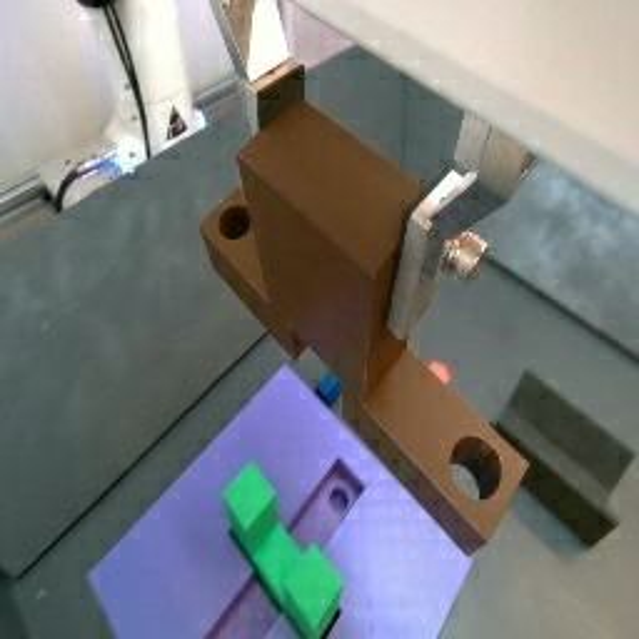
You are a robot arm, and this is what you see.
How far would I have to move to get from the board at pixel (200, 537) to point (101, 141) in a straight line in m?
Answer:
0.66 m
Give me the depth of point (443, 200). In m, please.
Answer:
0.11 m
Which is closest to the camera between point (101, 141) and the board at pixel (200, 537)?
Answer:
The board at pixel (200, 537)
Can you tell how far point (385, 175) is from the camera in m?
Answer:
0.13 m
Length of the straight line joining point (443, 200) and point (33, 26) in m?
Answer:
0.79 m
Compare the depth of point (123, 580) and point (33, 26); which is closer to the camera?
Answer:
Point (123, 580)
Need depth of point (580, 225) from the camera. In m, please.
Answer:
0.55 m
